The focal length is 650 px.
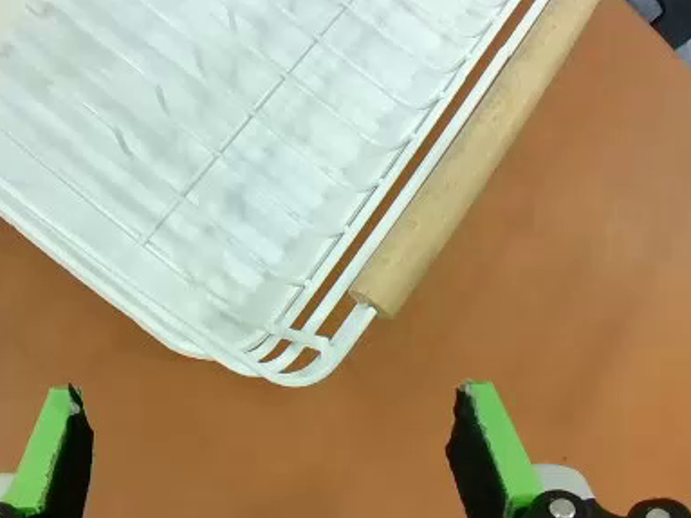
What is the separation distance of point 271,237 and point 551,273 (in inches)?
6.24

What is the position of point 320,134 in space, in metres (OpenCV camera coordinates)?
(-0.012, -0.061, 0.314)

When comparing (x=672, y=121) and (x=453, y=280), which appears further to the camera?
(x=672, y=121)

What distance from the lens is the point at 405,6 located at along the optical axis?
0.333 m

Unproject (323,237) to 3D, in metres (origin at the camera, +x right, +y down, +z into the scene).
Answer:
(-0.010, -0.010, 0.308)

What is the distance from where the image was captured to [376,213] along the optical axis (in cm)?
32.2

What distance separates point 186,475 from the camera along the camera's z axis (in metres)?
0.288

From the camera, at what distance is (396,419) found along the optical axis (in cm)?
31.9

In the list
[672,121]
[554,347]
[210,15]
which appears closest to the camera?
[210,15]

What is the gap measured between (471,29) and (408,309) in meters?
0.156

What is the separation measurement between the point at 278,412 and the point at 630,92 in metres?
0.289

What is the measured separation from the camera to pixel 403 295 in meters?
0.173

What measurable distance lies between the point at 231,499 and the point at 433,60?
24.3 centimetres

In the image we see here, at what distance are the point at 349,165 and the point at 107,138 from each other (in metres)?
0.117

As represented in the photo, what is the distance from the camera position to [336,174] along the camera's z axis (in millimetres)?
316

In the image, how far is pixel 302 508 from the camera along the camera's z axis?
0.302 meters

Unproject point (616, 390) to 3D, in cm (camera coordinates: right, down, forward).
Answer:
(16.0, 7.7, 35.7)

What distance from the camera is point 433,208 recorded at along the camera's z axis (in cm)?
17.6

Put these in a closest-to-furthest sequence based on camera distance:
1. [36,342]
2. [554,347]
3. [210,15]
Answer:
[36,342] → [210,15] → [554,347]

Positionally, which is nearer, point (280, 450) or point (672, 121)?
point (280, 450)

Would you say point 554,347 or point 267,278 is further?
point 554,347

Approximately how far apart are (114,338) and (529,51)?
0.214 m

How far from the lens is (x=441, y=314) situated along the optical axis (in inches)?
13.02
